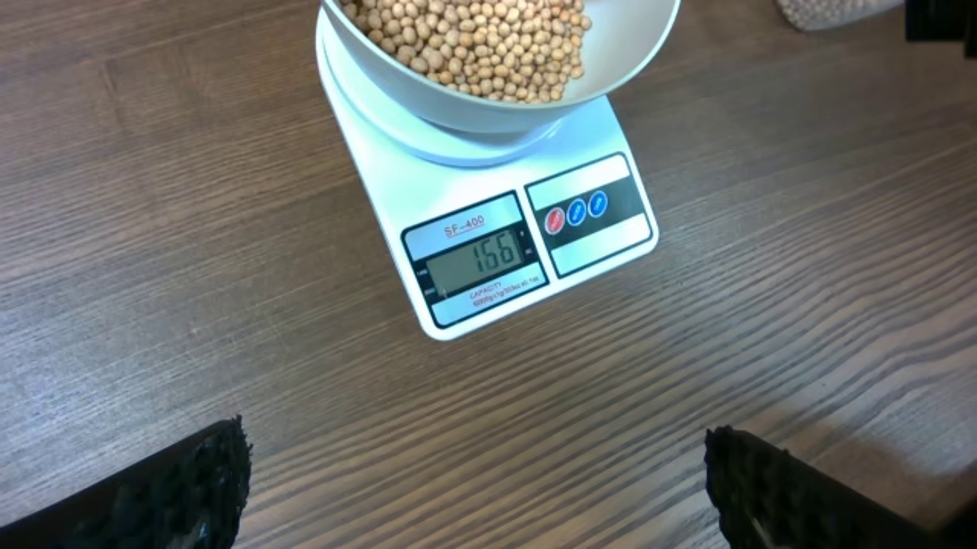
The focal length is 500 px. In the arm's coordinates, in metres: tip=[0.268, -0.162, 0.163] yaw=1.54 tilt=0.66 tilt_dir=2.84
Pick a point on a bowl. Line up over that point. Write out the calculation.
Bowl: at (632, 22)
Where the gripper would land: (419, 396)
Offset right in the image: about 0.092 m
Offset up in the image: about 0.184 m
Image right, in the arm's axes = (cos(yaw), sin(yaw)) = (cos(1.54), sin(1.54)) = (0.031, 1.000)
Image up, in the arm's axes = (-sin(yaw), cos(yaw)) = (-1.000, 0.031)
Move = offset right * image right + offset up * image up = 0.092 * (0.031, 1.000) + 0.184 * (-1.000, 0.031) = (-0.181, 0.098) m
Target = tip + move = (0.268, -0.162) + (-0.181, 0.098) = (0.087, -0.064) m
Distance to move = sqrt((-0.181)^2 + 0.098^2) = 0.206 m
Already lined up (within 0.02 m)? 0.206 >= 0.02, so no
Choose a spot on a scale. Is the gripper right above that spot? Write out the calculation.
Scale: at (513, 212)
Where the gripper would land: (419, 396)
Offset right in the image: about 0.045 m
Offset up in the image: about 0.098 m
Image right, in the arm's axes = (cos(yaw), sin(yaw)) = (cos(1.54), sin(1.54)) = (0.031, 1.000)
Image up, in the arm's axes = (-sin(yaw), cos(yaw)) = (-1.000, 0.031)
Move = offset right * image right + offset up * image up = 0.045 * (0.031, 1.000) + 0.098 * (-1.000, 0.031) = (-0.097, 0.048) m
Target = tip + move = (0.268, -0.162) + (-0.097, 0.048) = (0.171, -0.114) m
Distance to move = sqrt((-0.097)^2 + 0.048^2) = 0.108 m
Lined up (within 0.02 m)? 0.108 >= 0.02, so no
